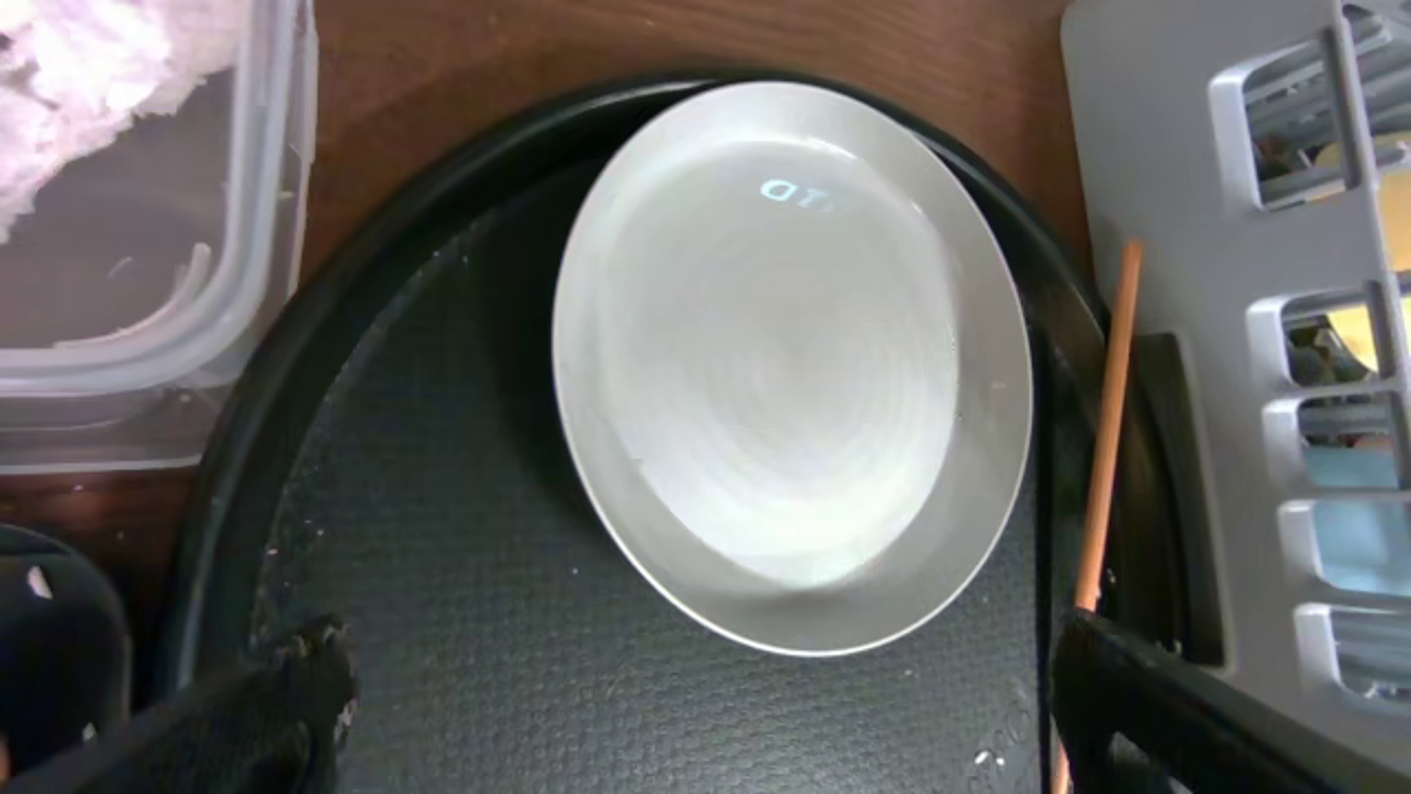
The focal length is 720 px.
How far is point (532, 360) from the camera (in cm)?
21.5
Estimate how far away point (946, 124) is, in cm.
31.1
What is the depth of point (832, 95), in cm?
24.6
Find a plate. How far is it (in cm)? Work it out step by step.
Location: (792, 393)
Opposite edges: (731, 87), (852, 652)
Size in the image = sqrt((852 - 731)**2 + (652 - 87)**2) = 578 px
True size ~ 18.6 cm
Distance from the camera = focal length * true size / size in the image = 720 * 18.6 / 578 = 23.2 cm
